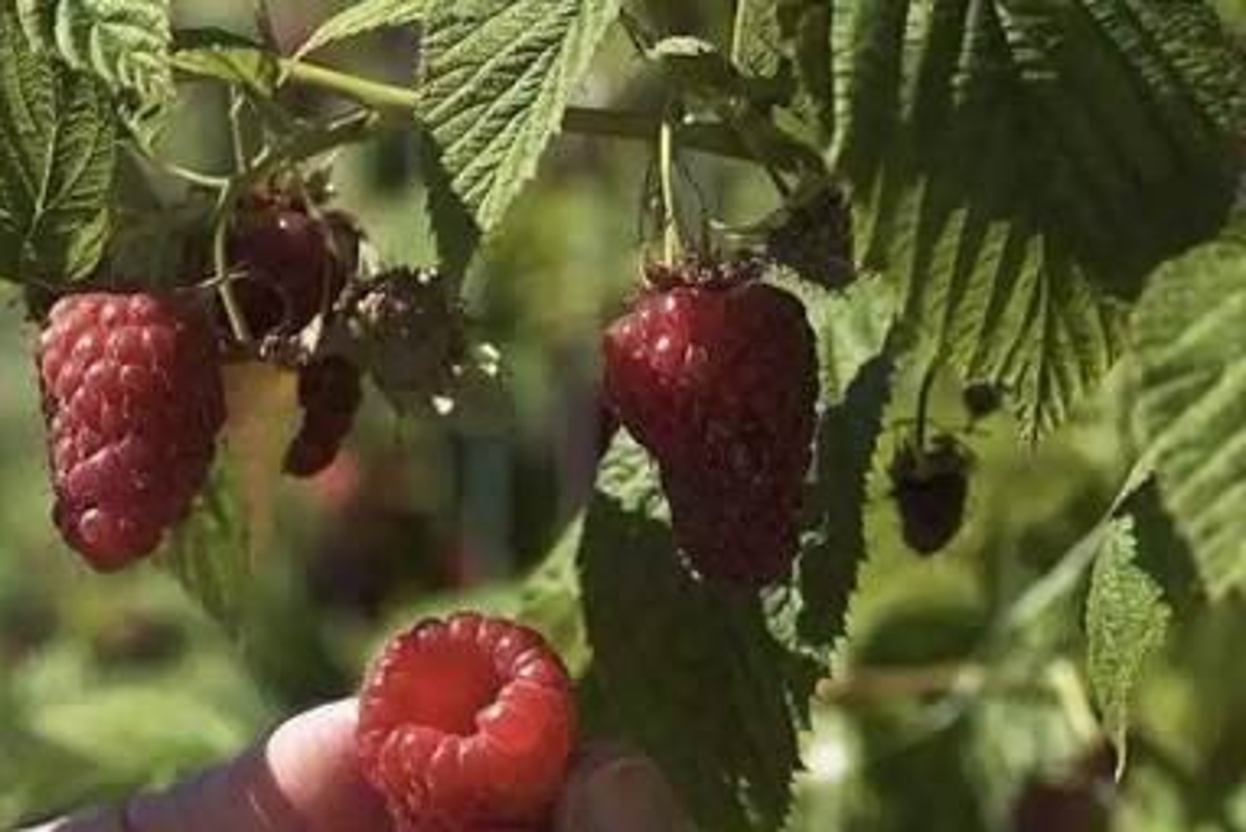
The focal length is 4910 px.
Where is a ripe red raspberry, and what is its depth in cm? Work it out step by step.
Position in the image: (722, 412)
Edges: (693, 269), (758, 585)
Apparent span = √((758 − 693)² + (585 − 269)²) = 323 px
True span ≈ 2.5 cm
Depth = focal length × true span ÷ apparent span = 4910 × 2.5 ÷ 323 = 38.0 cm
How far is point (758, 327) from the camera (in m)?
0.383
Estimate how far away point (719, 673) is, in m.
0.425
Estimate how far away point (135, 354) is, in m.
0.397
